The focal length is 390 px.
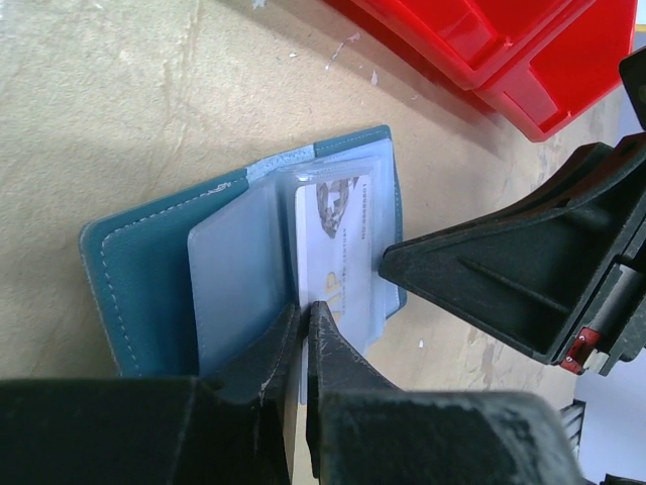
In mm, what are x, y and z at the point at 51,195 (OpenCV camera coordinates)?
(-75, -14, 105)

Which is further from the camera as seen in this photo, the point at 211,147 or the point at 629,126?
the point at 629,126

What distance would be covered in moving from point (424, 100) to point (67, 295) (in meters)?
0.20

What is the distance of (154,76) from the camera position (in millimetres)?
121

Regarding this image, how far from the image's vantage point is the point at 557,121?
0.28 metres

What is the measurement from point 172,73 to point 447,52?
0.12m

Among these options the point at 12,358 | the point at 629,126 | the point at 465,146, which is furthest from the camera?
the point at 629,126

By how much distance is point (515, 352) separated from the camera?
0.40 metres

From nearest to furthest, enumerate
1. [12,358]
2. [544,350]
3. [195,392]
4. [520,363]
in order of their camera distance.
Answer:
[195,392] → [12,358] → [544,350] → [520,363]

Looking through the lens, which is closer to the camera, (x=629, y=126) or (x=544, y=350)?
(x=544, y=350)

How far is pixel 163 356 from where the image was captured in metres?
0.12

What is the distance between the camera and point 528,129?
0.895 ft

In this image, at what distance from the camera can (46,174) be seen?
10.4 cm

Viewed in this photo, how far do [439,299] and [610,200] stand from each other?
7.9cm

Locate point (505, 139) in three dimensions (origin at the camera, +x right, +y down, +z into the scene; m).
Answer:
(0.146, -0.087, 0.321)

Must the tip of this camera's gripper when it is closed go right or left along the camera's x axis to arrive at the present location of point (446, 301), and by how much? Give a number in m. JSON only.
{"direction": "right", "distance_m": 0.062}

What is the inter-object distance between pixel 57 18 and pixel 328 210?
96 millimetres

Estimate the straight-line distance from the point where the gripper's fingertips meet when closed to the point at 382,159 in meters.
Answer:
0.08

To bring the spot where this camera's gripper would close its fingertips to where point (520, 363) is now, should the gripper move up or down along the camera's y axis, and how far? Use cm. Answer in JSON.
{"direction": "down", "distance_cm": 9.9}

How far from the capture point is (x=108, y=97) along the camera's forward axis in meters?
0.11

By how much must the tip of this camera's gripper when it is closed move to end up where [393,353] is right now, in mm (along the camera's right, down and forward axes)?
(47, 39, 86)

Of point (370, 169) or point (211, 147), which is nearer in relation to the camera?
point (211, 147)

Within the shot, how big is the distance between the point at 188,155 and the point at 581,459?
2.705 feet

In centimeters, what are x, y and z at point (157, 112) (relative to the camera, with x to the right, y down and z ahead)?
(-5.3, -4.2, 12.2)

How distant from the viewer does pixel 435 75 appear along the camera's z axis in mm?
235

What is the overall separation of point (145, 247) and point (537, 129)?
0.27m

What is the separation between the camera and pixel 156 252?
0.377 feet
